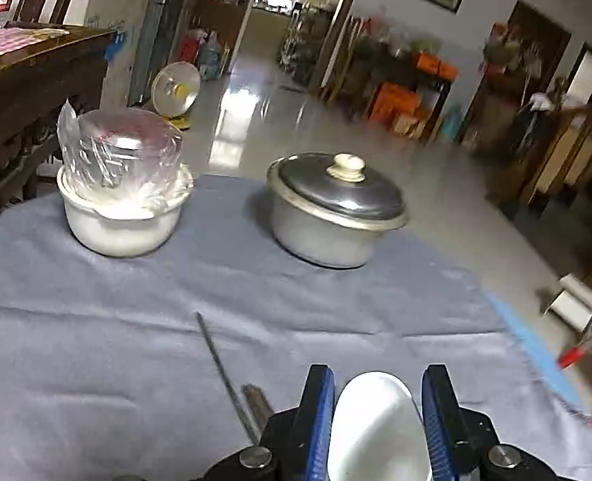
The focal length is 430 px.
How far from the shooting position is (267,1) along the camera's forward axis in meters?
4.407

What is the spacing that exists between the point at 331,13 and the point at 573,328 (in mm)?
4137

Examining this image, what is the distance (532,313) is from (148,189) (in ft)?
6.578

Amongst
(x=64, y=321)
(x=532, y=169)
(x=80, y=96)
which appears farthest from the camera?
(x=532, y=169)

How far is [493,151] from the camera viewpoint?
4490 millimetres

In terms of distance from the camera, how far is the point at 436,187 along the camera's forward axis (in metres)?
3.092

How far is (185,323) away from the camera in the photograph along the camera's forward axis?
449 millimetres

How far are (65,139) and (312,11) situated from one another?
470.4 cm

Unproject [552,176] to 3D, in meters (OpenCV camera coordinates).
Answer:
(2.027, -0.553, 2.926)

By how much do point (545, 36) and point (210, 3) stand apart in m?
4.023

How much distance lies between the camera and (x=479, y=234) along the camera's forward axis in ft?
8.331

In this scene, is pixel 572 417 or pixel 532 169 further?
pixel 532 169

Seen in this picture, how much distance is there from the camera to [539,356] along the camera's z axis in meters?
0.562

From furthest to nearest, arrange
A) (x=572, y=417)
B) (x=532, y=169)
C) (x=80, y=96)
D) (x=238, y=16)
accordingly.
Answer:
1. (x=238, y=16)
2. (x=532, y=169)
3. (x=80, y=96)
4. (x=572, y=417)

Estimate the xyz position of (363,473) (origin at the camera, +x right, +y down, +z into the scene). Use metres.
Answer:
(0.018, 0.068, 0.109)

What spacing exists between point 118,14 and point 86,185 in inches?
70.86

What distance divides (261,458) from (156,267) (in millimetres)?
463

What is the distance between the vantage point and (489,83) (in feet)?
15.035

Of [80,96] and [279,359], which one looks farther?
[80,96]

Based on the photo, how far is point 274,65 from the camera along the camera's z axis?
188.77 inches

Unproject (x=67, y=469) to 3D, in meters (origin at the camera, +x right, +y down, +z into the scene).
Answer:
(-0.194, 0.175, 0.269)

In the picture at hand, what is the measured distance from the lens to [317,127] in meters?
3.495

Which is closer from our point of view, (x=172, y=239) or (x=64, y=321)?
(x=64, y=321)
